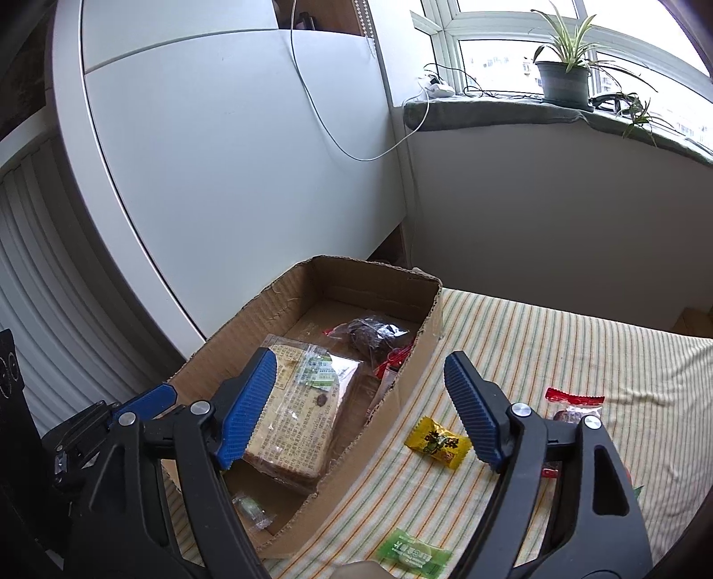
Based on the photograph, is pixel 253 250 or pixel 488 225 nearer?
pixel 253 250

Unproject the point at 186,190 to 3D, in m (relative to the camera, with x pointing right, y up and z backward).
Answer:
(-0.206, 0.109, -0.271)

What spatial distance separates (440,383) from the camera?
0.220 meters

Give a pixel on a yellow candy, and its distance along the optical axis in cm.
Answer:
(439, 443), 17.0 cm

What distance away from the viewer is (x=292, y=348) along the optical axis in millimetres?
214

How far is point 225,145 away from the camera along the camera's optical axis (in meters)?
0.298

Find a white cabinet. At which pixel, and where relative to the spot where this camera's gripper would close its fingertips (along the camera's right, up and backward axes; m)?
(222, 156), offset (-0.177, 0.200, -0.170)

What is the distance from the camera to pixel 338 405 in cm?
18.5

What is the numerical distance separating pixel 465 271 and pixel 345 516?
28.91 inches

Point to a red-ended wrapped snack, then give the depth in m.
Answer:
[575, 401], 0.145 m

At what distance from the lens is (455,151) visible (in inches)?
22.87

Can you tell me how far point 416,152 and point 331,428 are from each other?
0.662 metres

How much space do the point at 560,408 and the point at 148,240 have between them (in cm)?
44.2

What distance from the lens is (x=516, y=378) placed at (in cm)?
20.1

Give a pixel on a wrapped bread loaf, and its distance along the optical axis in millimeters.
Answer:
[303,414], 175 millimeters

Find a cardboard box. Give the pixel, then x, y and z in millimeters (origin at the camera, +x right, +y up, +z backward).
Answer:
(276, 307), at (-89, -28, -293)

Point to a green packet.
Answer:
[411,552]

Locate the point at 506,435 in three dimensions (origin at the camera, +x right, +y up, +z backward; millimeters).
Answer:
(43, -45, -62)

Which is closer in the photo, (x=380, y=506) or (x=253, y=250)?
(x=380, y=506)

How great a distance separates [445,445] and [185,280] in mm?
329

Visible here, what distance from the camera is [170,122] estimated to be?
0.735 ft

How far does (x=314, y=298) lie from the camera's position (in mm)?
332

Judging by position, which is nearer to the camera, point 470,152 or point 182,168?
point 182,168
